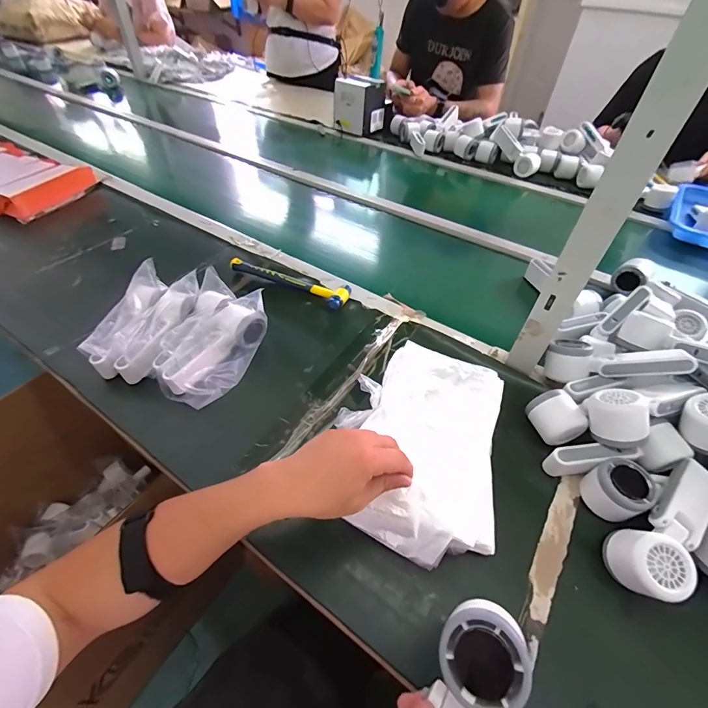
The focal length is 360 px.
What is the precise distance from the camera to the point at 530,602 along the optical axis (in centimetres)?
37.5

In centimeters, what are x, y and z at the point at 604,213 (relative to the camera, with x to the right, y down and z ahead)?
(25.8, -14.5, 37.6)

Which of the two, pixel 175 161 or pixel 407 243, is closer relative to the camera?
pixel 175 161

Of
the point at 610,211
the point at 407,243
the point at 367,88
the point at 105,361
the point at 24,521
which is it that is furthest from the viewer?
the point at 407,243

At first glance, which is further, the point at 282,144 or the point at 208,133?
the point at 208,133

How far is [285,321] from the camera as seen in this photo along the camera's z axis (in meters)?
0.63

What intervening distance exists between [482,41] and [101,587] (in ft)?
5.78

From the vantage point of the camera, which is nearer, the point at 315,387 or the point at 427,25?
the point at 315,387

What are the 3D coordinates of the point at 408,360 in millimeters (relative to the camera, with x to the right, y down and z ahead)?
(75, 9, 502)

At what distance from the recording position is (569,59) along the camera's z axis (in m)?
1.85

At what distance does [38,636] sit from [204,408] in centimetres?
28.2

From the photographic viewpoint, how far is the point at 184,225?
84.6 cm

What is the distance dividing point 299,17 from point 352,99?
66.3 cm

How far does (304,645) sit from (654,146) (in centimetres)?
67.7

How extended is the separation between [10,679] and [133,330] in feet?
1.24

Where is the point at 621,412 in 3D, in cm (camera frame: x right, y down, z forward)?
(30.9, 6.8, 42.1)

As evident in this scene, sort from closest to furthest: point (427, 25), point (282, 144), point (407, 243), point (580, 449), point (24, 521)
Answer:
point (580, 449) → point (24, 521) → point (427, 25) → point (282, 144) → point (407, 243)

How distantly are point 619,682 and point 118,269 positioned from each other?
95.5 cm

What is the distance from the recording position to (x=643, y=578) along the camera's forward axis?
0.35 m

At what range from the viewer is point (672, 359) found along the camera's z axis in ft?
1.54

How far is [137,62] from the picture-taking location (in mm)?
1661

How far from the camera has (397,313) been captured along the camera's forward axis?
656 millimetres

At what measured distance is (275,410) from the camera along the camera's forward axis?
0.52 meters
